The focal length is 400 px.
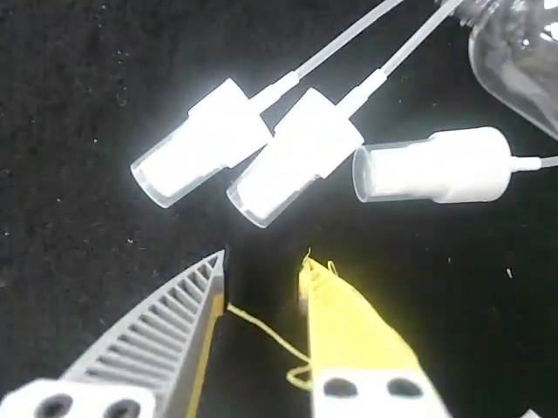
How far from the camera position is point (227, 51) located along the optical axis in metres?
0.14

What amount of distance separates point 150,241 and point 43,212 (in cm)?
4.0

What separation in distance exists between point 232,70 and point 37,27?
0.07 meters

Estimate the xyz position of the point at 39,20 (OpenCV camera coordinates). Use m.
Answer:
(-0.084, -0.068, 0.146)

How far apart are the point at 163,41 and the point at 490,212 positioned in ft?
0.42

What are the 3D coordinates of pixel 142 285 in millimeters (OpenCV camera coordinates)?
(-44, 28, 137)

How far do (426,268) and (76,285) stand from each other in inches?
4.72

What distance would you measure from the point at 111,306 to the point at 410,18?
14.4 cm

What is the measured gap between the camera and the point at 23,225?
140 millimetres

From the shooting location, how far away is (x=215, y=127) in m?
0.12

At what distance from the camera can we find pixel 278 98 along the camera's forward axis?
0.14 meters

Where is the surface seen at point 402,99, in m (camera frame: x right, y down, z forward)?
(0.046, -0.036, 0.137)

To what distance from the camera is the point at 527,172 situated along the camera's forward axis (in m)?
0.13

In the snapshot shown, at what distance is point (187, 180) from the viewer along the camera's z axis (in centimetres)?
13.0

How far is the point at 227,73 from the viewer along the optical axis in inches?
5.55

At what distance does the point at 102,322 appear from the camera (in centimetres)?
13.7

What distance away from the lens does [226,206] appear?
138mm

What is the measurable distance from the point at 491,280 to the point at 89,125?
14.8 centimetres
